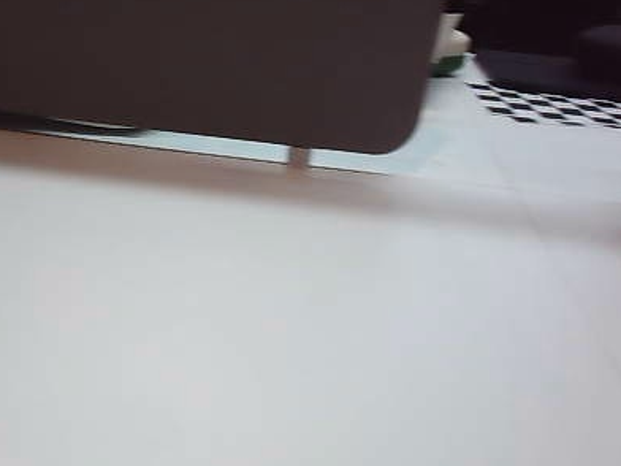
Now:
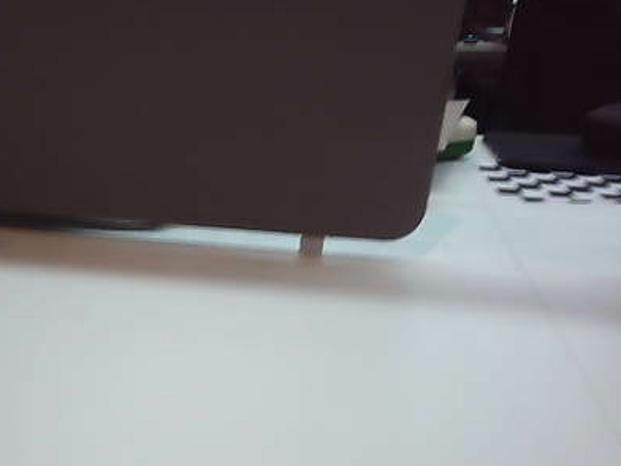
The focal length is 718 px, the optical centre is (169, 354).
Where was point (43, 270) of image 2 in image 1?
[16, 172]
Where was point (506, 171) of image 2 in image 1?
[496, 91]
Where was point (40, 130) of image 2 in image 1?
[13, 17]
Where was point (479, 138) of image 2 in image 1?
[468, 56]
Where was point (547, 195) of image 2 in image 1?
[538, 116]
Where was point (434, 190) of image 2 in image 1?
[424, 107]
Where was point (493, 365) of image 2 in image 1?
[485, 284]
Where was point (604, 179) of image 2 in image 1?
[594, 103]
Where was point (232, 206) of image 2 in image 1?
[218, 111]
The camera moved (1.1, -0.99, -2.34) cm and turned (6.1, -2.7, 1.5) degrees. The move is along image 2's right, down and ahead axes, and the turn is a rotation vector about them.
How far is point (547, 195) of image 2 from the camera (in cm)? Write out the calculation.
Same point in image 1: (538, 116)
Lens distortion: small
Corrected for the turn = (538, 116) rotated by (-6.1, 2.7, -1.5) degrees = (565, 184)
Parallax in x = 565 - 547 = 18 px
Pixels from centre = 565 - 169 = 396 px
Depth = (focal length * move right - pixels from centre * move ahead) / parallax = (718 * 1.1 - 396 * (-2.34)) / 18 = (789.8 - (-926.64)) / 18 = 1716.44 / 18 = 95.4 cm
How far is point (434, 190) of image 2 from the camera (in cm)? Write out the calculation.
Same point in image 1: (424, 107)
Lens distortion: small
Corrected for the turn = (424, 107) rotated by (-6.1, 2.7, -1.5) degrees = (449, 179)
Parallax in x = 449 - 434 = 15 px
Pixels from centre = 449 - 169 = 280 px
Depth = (focal length * move right - pixels from centre * move ahead) / parallax = (718 * 1.1 - 280 * (-2.34)) / 15 = (789.8 - (-655.2)) / 15 = 1445 / 15 = 96.3 cm
